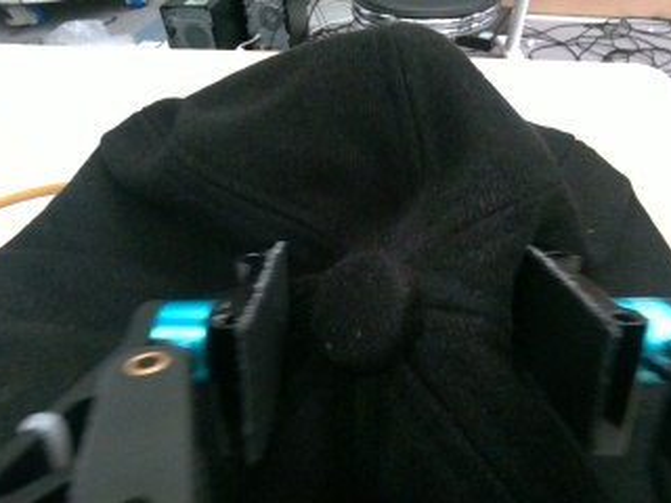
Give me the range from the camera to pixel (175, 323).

Roughly 7.6 centimeters.

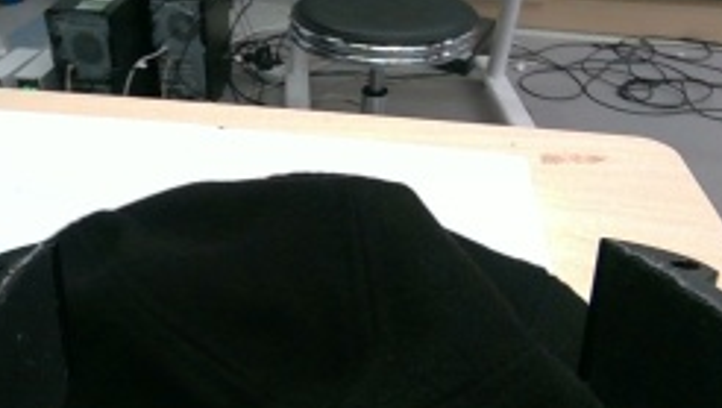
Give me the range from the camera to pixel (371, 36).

Roughly 104.3 centimeters.

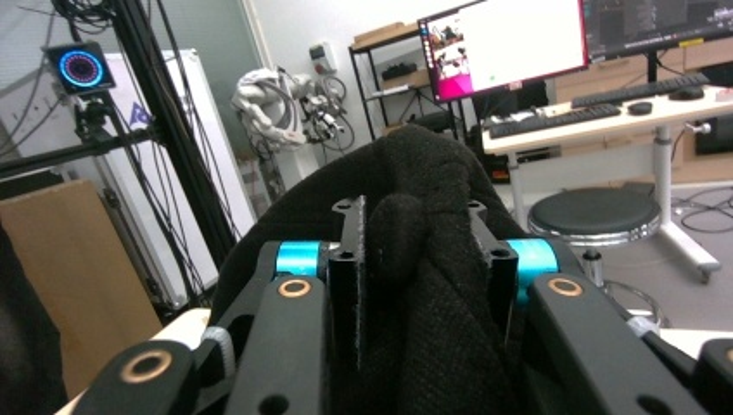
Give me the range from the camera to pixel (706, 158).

Roughly 198.1 centimeters.

